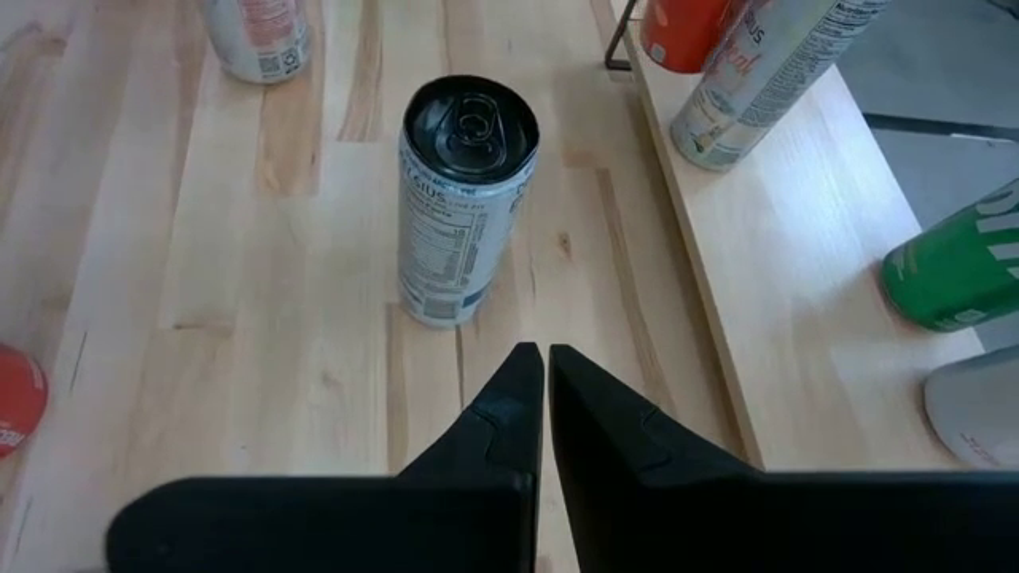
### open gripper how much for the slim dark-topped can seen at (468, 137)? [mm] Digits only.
52

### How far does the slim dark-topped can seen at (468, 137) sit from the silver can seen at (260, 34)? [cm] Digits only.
23.4

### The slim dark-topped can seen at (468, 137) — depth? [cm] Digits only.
20.4

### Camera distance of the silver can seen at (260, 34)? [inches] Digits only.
13.6

